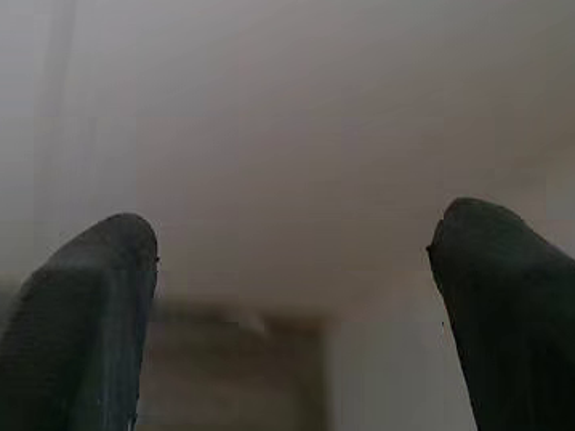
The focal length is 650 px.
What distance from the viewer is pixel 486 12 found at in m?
0.363

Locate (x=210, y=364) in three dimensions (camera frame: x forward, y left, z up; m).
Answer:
(0.815, 0.099, -0.187)

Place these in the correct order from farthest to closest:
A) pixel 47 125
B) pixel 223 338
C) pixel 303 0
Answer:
pixel 223 338
pixel 47 125
pixel 303 0

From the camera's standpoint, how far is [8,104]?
1.385 feet

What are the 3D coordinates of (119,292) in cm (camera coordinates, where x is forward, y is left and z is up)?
(7.3, 2.0, -0.9)

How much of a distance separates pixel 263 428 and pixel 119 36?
582mm

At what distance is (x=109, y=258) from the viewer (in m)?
0.075

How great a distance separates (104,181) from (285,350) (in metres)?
0.425

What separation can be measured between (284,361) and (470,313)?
2.563 feet

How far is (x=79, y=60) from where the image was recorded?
388mm

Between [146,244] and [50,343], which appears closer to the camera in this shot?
[50,343]

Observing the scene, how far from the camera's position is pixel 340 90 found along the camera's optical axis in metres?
0.419

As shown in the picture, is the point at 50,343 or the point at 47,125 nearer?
the point at 50,343

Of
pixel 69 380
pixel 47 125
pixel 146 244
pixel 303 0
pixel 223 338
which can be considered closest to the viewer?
pixel 69 380

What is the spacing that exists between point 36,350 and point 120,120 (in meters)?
0.400

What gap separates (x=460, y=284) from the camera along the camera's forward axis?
0.091 meters

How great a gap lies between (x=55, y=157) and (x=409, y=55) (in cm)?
27.2

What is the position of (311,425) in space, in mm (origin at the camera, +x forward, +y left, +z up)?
(834, -28, -266)

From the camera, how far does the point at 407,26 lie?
1.219 ft

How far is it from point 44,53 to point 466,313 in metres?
0.358

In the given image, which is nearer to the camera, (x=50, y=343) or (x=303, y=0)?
(x=50, y=343)

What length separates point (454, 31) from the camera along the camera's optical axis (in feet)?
1.230

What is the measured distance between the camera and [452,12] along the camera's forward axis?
0.362 metres
